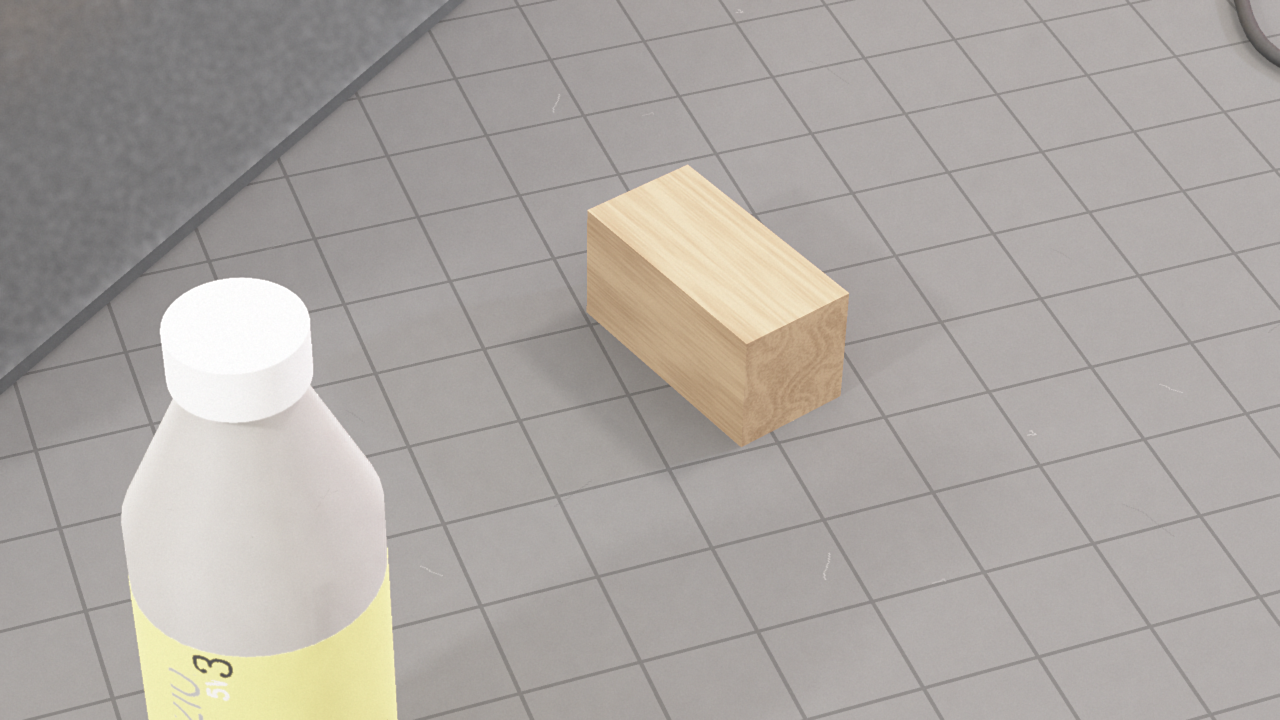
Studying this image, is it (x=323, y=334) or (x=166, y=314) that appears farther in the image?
(x=323, y=334)

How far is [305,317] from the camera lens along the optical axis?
0.586 metres

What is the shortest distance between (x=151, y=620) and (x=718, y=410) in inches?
9.30

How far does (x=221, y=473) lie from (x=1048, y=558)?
0.894ft

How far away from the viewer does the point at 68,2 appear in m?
0.708

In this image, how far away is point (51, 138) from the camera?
0.746 meters

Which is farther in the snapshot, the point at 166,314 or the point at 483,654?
the point at 483,654

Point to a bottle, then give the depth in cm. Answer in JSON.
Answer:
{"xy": [256, 527], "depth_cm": 59.2}

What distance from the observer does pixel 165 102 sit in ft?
2.620

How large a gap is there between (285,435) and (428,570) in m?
0.184

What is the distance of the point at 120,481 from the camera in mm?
793

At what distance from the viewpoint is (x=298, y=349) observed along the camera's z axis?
0.579 m

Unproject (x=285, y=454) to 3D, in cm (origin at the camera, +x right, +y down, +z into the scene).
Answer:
(-7.3, 1.9, 59.0)

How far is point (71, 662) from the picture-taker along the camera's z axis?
29.19 inches

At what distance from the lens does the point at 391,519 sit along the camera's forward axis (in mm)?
783

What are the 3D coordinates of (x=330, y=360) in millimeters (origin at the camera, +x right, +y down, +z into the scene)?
(-89, 0, 832)

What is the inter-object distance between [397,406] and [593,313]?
0.068 m

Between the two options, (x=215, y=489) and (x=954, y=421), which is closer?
(x=215, y=489)
